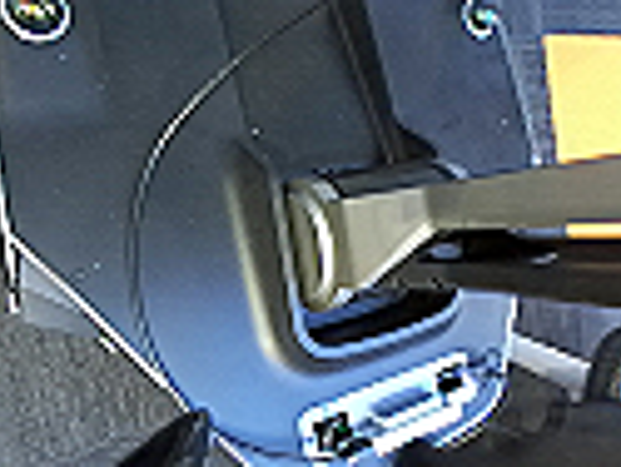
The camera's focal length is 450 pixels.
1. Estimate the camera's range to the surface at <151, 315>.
Approx. 38.0 centimetres.
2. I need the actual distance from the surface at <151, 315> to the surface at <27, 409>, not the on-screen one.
Approx. 36.9 centimetres.
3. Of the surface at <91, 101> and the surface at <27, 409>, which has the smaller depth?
The surface at <91, 101>.
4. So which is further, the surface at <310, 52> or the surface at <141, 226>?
The surface at <310, 52>.
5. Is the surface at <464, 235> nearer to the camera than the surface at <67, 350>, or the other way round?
The surface at <464, 235>.
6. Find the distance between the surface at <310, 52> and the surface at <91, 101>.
Approx. 27.3 centimetres.
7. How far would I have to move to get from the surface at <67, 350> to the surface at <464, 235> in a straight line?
Approx. 55.8 centimetres.
